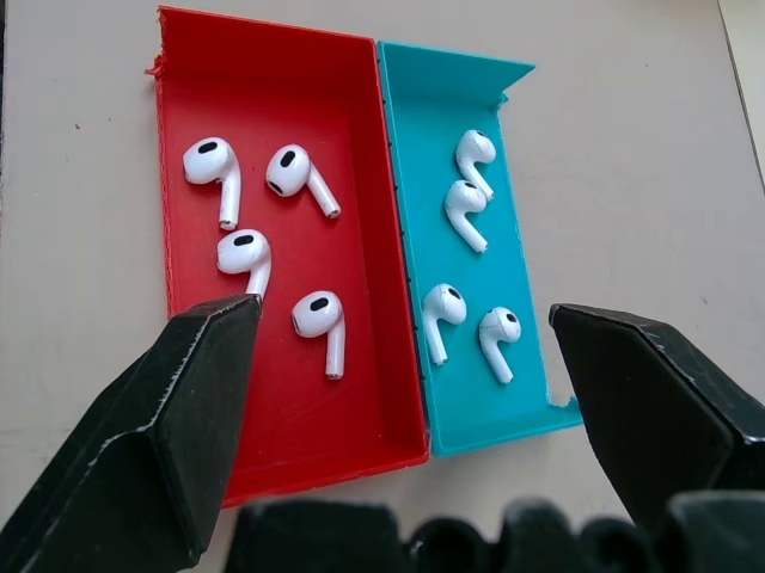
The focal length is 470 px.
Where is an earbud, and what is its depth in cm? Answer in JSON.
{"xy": [210, 158], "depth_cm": 15.7}
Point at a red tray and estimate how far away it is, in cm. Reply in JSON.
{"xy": [264, 86], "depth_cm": 18.1}
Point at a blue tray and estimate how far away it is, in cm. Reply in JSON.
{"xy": [442, 94], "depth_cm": 21.0}
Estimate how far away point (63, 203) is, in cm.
15.3
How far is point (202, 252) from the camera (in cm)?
16.2
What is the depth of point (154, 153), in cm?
16.7
